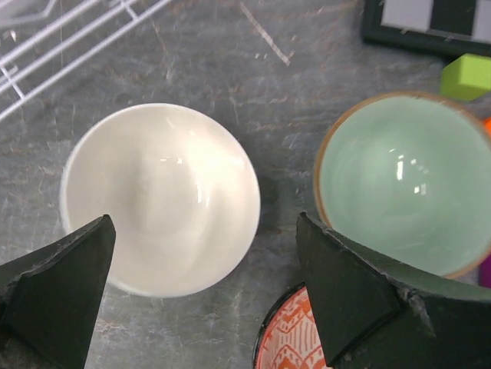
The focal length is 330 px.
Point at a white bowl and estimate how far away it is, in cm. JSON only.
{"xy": [158, 172], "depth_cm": 22.1}
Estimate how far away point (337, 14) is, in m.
0.285
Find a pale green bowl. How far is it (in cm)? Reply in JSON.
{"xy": [411, 180], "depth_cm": 23.1}
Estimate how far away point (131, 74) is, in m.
0.282
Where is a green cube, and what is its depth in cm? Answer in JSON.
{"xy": [470, 73], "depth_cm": 25.1}
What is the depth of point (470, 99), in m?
0.269
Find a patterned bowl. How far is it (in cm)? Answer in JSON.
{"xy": [287, 345], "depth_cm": 22.2}
